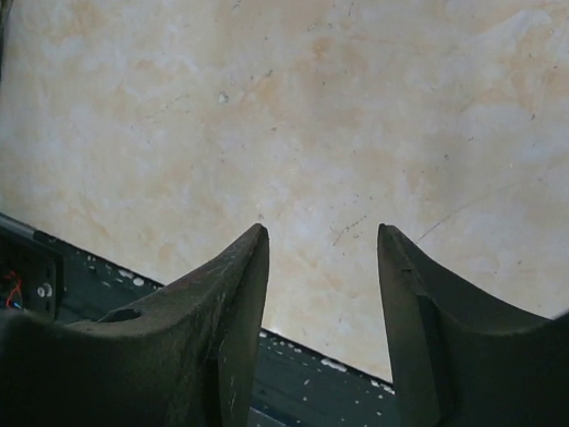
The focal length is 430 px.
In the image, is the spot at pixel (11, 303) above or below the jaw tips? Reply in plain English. The spot at pixel (11, 303) appears below the jaw tips in the image.
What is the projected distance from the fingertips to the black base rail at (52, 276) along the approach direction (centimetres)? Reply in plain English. The remaining forward travel before the fingers are even with the black base rail at (52, 276) is 10.2 cm.
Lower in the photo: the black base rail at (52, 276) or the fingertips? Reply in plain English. The black base rail at (52, 276) is lower in the photo.
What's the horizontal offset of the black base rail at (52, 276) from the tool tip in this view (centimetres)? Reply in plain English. For the fingers to line up with the black base rail at (52, 276), the hand should shift 26.6 cm left.
